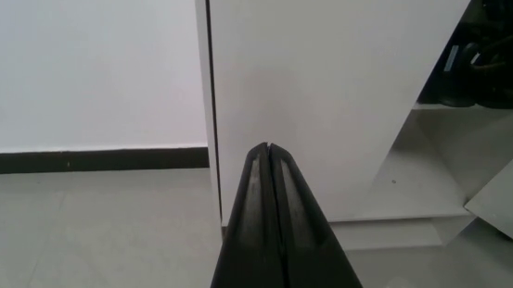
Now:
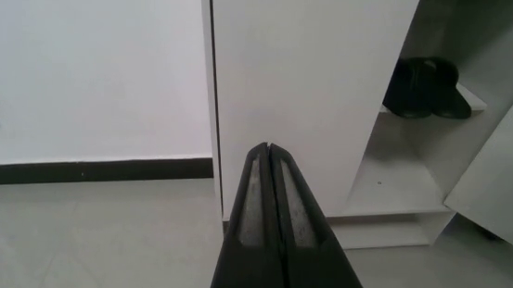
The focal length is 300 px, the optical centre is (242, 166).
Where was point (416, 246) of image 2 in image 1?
[429, 247]
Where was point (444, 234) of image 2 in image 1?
[460, 236]
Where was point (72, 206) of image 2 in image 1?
[58, 200]
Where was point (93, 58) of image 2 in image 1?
[69, 36]
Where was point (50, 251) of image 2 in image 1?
[35, 250]
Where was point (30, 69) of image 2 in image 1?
out of view
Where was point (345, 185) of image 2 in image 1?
[360, 191]
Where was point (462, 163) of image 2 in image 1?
[491, 165]
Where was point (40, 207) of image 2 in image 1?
[23, 201]
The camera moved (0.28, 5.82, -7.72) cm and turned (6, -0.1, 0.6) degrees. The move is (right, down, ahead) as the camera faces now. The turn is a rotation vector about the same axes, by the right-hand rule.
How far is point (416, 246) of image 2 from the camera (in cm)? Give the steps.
Match in image 1: (429, 247)
Lens distortion: small
Corrected for the turn = (429, 247) rotated by (-6, 0.1, -0.6) degrees = (437, 280)
Parallax in y = 280 − 246 = 34 px
Pixels from centre = 280 − 166 = 114 px
Depth = (focal length × move down − pixels from centre × move ahead) ÷ parallax = (300 × 5.82 − 114 × (-7.72)) ÷ 34 = (1746 − (-880.08)) ÷ 34 = 2626.08 ÷ 34 = 77.2 cm
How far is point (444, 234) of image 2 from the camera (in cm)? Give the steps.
Match in image 1: (460, 236)
Lens distortion: too large to triangulate
Estimated depth ≈ 78.6 cm
